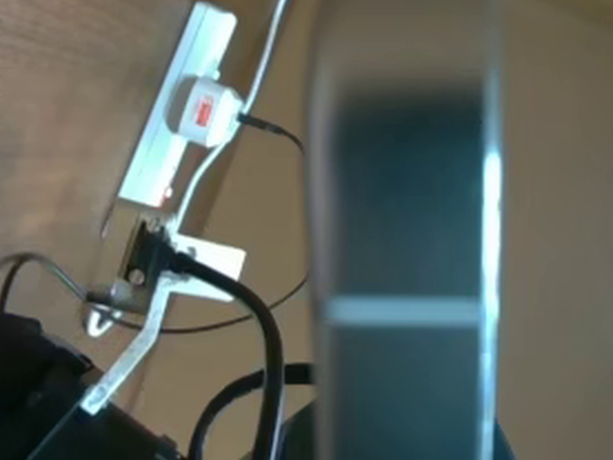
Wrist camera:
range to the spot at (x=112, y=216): 59.2cm
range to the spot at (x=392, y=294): 5.3cm
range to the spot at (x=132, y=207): 59.3cm
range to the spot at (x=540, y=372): 98.7cm
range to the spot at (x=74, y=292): 59.1cm
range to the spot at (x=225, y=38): 59.4cm
